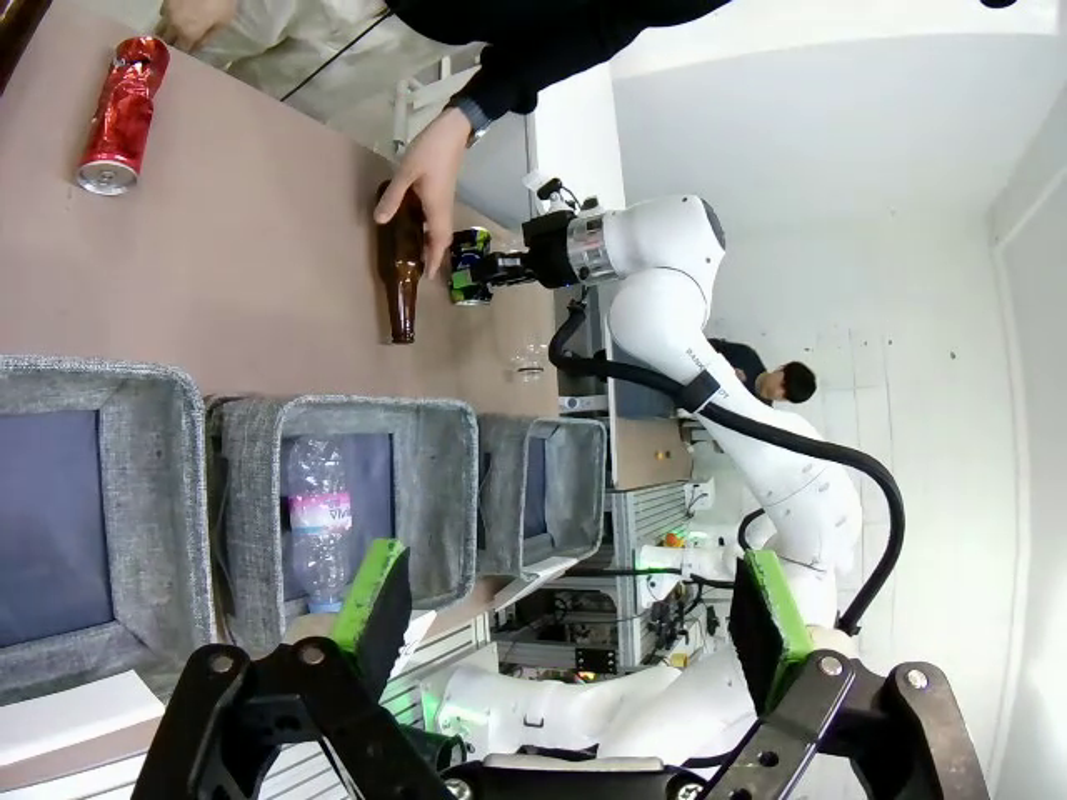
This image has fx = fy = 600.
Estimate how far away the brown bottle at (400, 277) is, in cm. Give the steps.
True size: about 16.1 cm
Endpoints: (400, 205), (400, 342)
Apparent size = 342 - 205 = 137 px
Depth = focal length * true size / apparent size = 600 * 16.1 / 137 = 70.5 cm
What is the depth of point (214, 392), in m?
0.475
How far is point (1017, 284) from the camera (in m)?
2.403
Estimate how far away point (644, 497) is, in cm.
219.5
